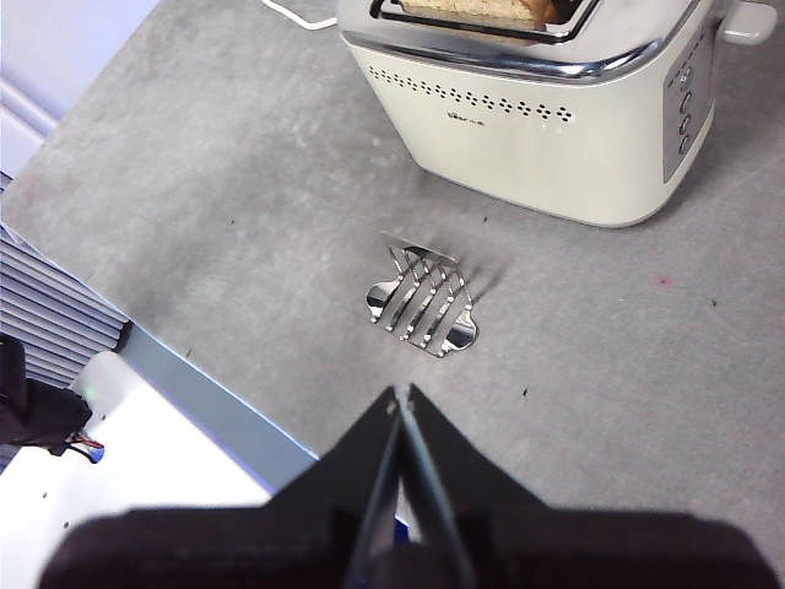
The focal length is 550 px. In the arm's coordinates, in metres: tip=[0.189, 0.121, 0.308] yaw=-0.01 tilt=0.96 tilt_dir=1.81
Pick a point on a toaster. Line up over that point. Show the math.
Toaster: pixel (577, 117)
Where the gripper would land: (550, 561)
Error right in the picture ≈ 0.062 m
Error up in the picture ≈ 0.227 m
Picture right, in the arm's axes = (cos(yaw), sin(yaw)) = (cos(-0.01), sin(-0.01)) = (1.000, -0.010)
Picture up, in the arm's axes = (-sin(yaw), cos(yaw)) = (0.010, 1.000)
Move = error right × picture right + error up × picture up = 0.062 × (1.000, -0.010) + 0.227 × (0.010, 1.000) = (0.064, 0.226) m
Goal = tip + move = (0.189, 0.121) + (0.064, 0.226) = (0.253, 0.347) m
Distance to move = √(0.064² + 0.226²) = 0.235 m
Lined up before moving (within 0.02 m)? 0.235 ≥ 0.02, so no
